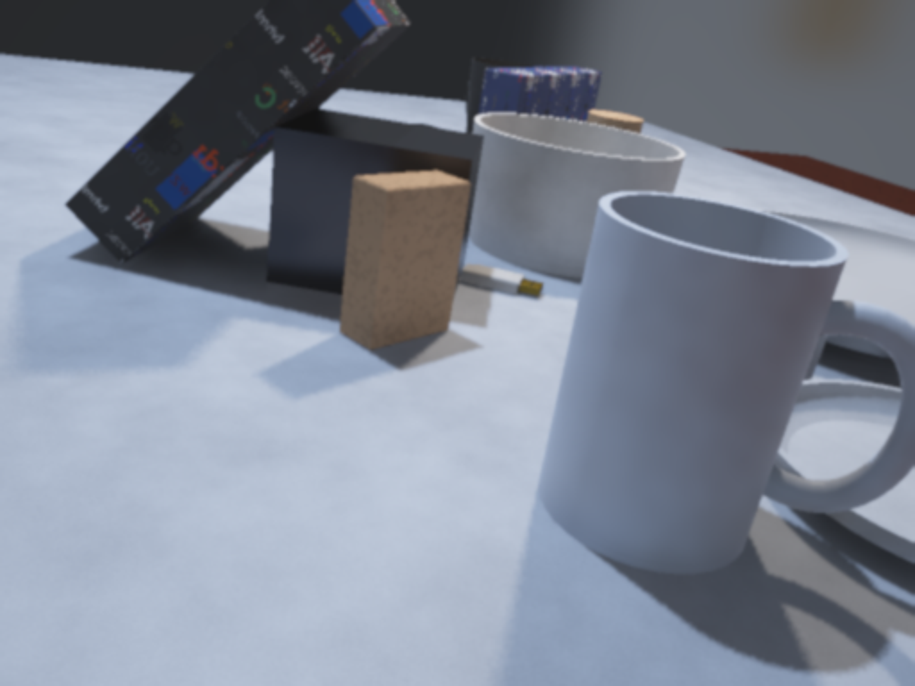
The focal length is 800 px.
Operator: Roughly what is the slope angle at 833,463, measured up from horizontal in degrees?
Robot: About 0 degrees
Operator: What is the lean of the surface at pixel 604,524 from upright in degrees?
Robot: About 0 degrees
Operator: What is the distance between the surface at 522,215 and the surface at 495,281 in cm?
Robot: About 5.8 centimeters
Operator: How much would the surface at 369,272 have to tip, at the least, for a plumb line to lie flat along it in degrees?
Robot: About 1 degree
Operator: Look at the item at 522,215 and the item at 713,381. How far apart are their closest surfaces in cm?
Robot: About 19.7 centimeters
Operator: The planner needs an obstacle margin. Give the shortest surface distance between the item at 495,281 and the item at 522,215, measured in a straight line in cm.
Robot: About 3.5 centimeters
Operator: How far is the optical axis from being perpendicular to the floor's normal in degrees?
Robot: About 24 degrees
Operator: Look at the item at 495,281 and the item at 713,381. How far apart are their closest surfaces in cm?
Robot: About 15.6 centimeters
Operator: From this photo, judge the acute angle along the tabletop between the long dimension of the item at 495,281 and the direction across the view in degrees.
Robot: About 16 degrees
